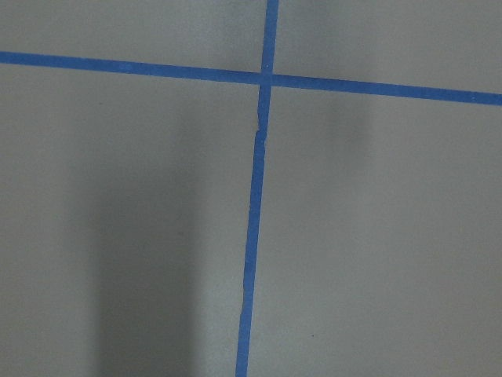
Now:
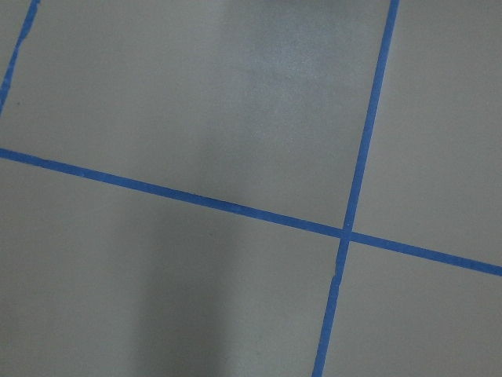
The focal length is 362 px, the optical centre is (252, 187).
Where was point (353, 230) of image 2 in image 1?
[273, 72]
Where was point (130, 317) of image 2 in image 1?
[24, 216]
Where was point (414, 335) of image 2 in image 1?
[362, 186]
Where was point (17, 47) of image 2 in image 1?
out of view
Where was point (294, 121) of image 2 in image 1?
out of view
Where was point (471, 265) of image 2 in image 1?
[423, 95]
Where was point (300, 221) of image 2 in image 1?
[209, 71]
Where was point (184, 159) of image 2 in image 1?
[52, 16]
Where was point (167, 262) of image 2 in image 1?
[55, 146]
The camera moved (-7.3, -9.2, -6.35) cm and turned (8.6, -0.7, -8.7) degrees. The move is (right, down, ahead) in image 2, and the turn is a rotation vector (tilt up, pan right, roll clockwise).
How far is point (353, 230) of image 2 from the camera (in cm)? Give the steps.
In image 1: (273, 72)
Lens distortion: small
Corrected for the turn = (273, 72) rotated by (-8.6, 0.7, 8.7) degrees = (289, 134)
Shift in y = 134 - 230 = -96 px
Pixels from centre = 134 - 187 = -53 px
Depth = (focal length · move down - pixels from centre · move ahead) / shift = (362 · (-9.2) - (-53) · (-6.35)) / (-96) = (-3330.4 - 336.55) / (-96) = -3666.95 / (-96) = 38.2 cm
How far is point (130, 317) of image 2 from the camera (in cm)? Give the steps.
In image 1: (24, 216)
Lens distortion: small
Corrected for the turn = (24, 216) rotated by (-8.6, 0.7, 8.7) degrees = (21, 236)
Shift in x = 21 - 130 = -109 px
Pixels from centre = 21 - 252 = -231 px
Depth = (focal length · move right - pixels from centre · move ahead) / shift = (362 · (-7.3) - (-231) · (-6.35)) / (-109) = (-2642.6 - 1466.85) / (-109) = -4109.45 / (-109) = 37.7 cm
